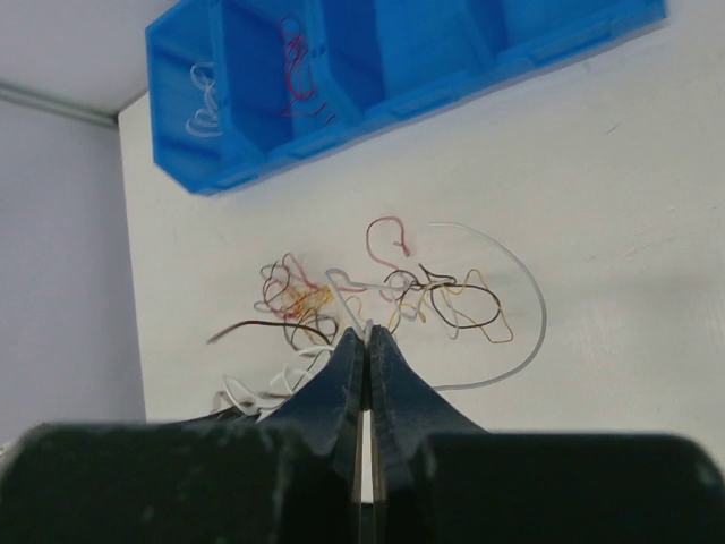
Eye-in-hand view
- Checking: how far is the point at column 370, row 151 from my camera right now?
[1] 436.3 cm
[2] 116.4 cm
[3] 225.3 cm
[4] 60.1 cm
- 4
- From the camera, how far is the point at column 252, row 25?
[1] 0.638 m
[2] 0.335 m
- 1
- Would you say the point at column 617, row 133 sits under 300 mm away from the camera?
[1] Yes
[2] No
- 2
